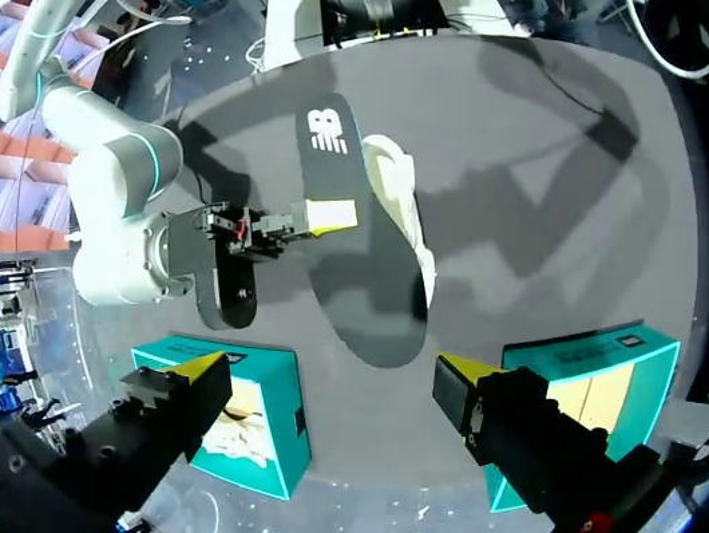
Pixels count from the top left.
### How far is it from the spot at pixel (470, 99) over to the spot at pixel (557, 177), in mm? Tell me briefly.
Looks like 212 mm.

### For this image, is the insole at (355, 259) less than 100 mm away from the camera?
No.

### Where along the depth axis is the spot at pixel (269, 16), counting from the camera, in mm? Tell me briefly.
Estimated at 717 mm.

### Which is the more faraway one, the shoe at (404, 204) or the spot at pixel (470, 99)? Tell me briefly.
The spot at pixel (470, 99).

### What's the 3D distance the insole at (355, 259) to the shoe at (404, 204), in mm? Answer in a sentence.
I get 163 mm.

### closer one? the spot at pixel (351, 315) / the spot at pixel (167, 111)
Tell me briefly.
Looks like the spot at pixel (351, 315).

